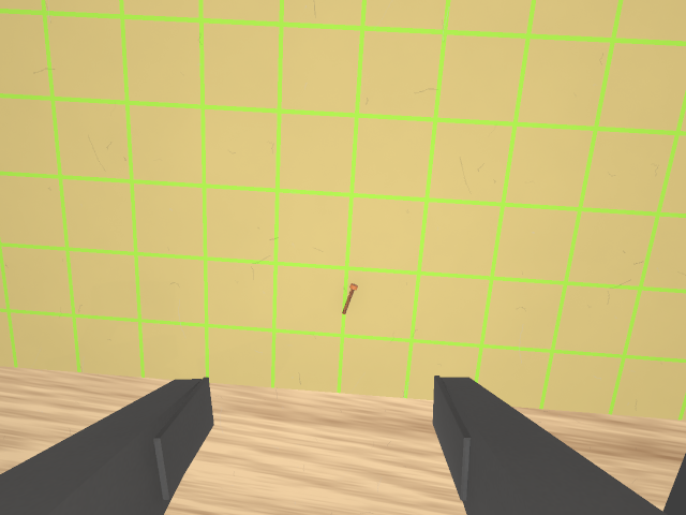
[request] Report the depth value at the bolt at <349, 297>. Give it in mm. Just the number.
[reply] 226
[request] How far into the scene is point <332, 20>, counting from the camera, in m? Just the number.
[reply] 0.198
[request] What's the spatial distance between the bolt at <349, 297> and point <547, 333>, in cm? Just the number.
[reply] 14.9
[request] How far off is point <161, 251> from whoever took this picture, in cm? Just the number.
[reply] 22.9
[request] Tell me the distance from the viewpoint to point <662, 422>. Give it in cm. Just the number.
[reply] 23.8
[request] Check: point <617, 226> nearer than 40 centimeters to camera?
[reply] Yes
